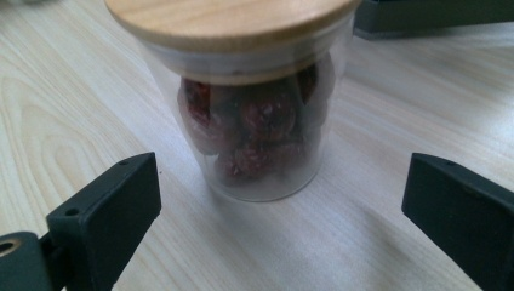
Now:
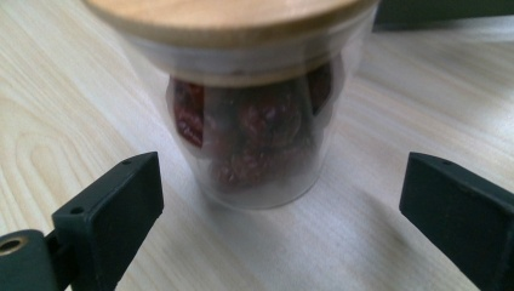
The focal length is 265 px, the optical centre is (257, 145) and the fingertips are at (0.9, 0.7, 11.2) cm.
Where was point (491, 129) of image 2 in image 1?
[482, 128]
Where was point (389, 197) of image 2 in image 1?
[383, 191]
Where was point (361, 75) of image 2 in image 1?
[358, 80]
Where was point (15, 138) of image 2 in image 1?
[41, 140]
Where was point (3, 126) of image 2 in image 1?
[30, 129]
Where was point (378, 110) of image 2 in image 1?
[374, 112]
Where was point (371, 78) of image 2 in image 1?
[367, 82]
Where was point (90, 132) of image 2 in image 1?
[108, 134]
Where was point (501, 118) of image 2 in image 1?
[492, 118]
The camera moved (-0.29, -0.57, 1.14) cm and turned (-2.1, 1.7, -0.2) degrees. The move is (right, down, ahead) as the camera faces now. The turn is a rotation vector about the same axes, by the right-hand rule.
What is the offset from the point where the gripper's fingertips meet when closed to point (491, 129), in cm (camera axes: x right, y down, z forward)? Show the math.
In image 1: (482, 128)
Lens distortion: small
Corrected for the turn = (482, 128) rotated by (2.1, -1.7, 0.2) degrees = (469, 120)
Parallax in x = 469 − 491 = -22 px
Pixels from centre = 469 − 257 = 212 px
Depth = (focal length × move right − pixels from centre × move ahead) / parallax = (265 × (-0.29) − 212 × 1.14) / (-22) = (-76.85 − 241.68) / (-22) = -318.53 / (-22) = 14.5 cm
Right of the camera ≈ 13.0 cm
Down from the camera ≈ -0.9 cm
Offset = (right, down, depth) − fingertips = (13.0, -0.9, 14.5) − (0.9, 0.7, 11.2) = (12.1, -1.6, 3.3) cm
Between the fingers? no
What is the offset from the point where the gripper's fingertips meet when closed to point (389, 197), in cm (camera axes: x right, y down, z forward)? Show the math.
In image 1: (383, 191)
Lens distortion: small
Corrected for the turn = (383, 191) rotated by (2.1, -1.7, 0.2) degrees = (373, 181)
Parallax in x = 373 − 389 = -16 px
Pixels from centre = 373 − 257 = 116 px
Depth = (focal length × move right − pixels from centre × move ahead) / parallax = (265 × (-0.29) − 116 × 1.14) / (-16) = (-76.85 − 132.24) / (-16) = -209.09 / (-16) = 13.1 cm
Right of the camera = (x − centre x) × depth / focal length = (389 − 257) × 13.1 / 265 = 6.5 cm
Down from the camera = (y − centre y) × depth / focal length = (197 − 145) × 13.1 / 265 = 2.6 cm
Offset = (right, down, depth) − fingertips = (6.5, 2.6, 13.1) − (0.9, 0.7, 11.2) = (5.6, 1.9, 1.9) cm
Between the fingers? no
